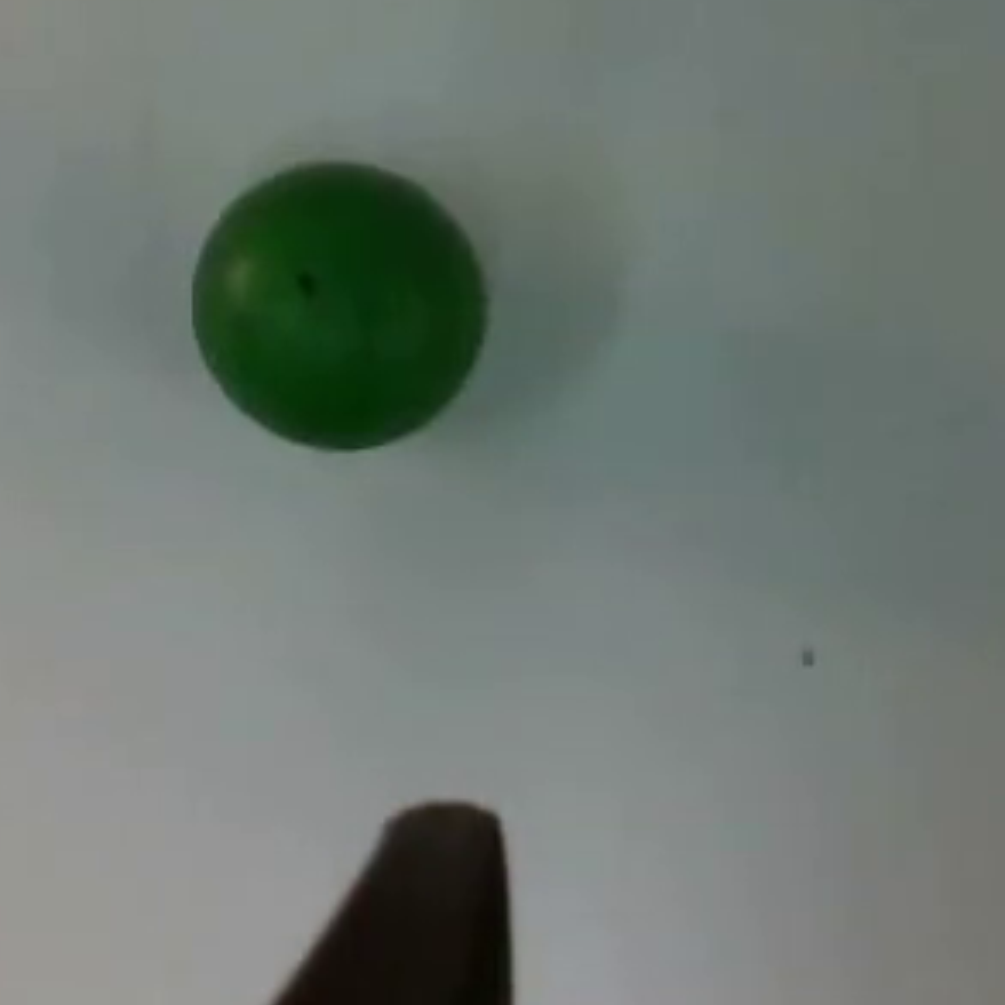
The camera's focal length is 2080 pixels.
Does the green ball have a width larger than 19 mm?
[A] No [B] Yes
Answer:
[B] Yes
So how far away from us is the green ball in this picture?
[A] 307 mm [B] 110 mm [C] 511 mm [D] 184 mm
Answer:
[A] 307 mm
